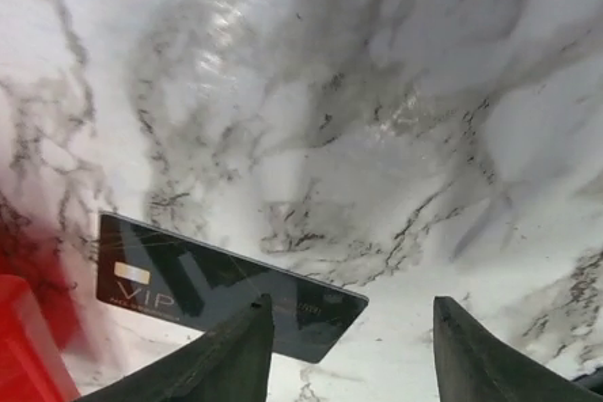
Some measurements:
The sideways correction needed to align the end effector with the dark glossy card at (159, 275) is 6.5cm to the left.
